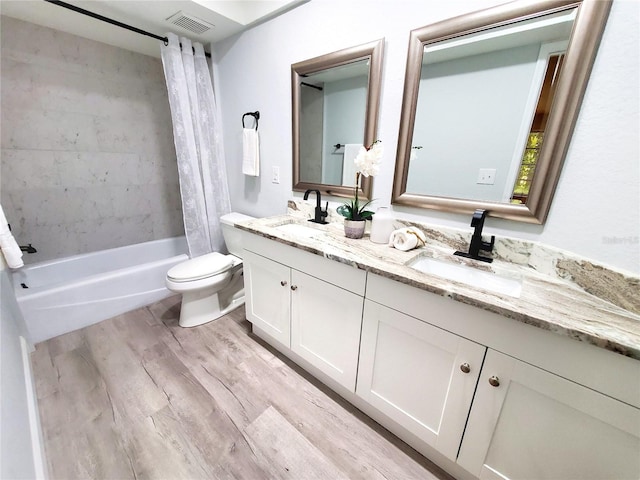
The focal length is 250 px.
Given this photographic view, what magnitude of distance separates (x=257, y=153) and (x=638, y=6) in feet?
6.32

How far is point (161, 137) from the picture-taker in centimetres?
260

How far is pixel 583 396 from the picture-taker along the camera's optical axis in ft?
2.21

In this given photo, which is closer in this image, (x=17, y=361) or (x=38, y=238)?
(x=17, y=361)

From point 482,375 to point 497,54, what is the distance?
126 cm

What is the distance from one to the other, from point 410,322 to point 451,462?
644mm

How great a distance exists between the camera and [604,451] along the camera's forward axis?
0.68 metres

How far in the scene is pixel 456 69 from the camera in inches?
44.3

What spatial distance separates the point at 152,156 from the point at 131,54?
90cm

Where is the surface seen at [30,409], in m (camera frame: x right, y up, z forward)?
(-1.32, -0.77, 1.12)

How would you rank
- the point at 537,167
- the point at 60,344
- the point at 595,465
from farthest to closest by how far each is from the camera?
the point at 60,344
the point at 537,167
the point at 595,465

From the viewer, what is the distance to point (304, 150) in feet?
5.68

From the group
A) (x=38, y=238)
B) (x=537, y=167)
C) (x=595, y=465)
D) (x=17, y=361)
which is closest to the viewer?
(x=595, y=465)

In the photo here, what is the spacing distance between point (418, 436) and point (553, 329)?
73 cm

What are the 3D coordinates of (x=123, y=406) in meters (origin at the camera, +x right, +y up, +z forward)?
(-1.01, -0.86, 1.27)

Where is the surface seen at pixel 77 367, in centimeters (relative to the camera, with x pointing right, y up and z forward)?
(-146, -77, 148)

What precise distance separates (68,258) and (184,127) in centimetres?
161

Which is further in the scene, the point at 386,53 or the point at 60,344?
the point at 60,344

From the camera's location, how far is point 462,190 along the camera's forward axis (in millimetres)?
1181

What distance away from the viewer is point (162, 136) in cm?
260

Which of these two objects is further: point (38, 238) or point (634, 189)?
point (38, 238)

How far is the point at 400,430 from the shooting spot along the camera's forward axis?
1.16m

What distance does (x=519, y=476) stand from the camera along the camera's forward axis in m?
0.83
